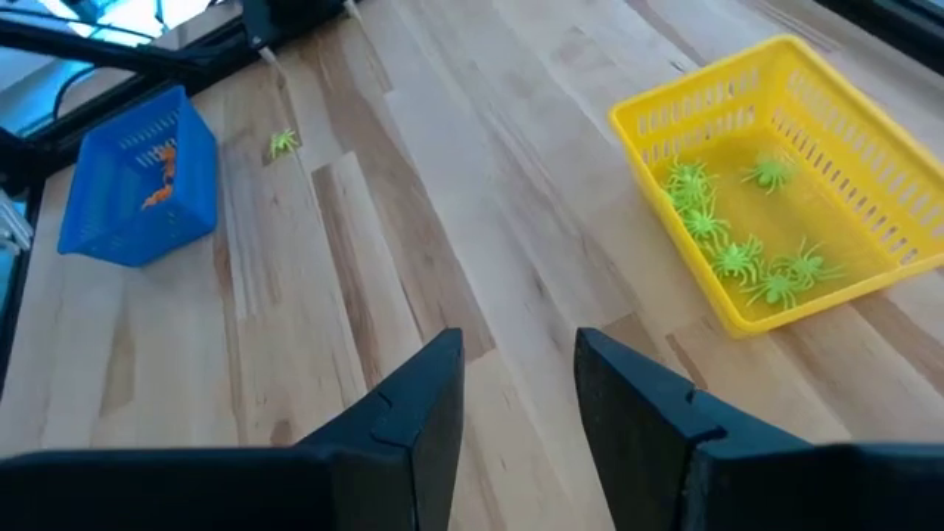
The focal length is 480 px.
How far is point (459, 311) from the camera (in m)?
0.314
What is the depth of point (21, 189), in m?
0.547
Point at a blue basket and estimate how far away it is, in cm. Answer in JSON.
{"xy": [120, 233], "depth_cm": 38.2}
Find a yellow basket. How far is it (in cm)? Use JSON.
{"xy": [769, 102], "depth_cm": 29.4}
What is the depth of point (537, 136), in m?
0.366
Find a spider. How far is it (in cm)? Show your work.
Location: (772, 171)
Opposite edges: (755, 162), (786, 182)
Apparent size = √((786 − 755)² + (182 − 162)²) = 37 px
True size ≈ 2.1 cm
Distance = focal length × true size / apparent size = 480 × 2.1 / 37 = 27.2 cm
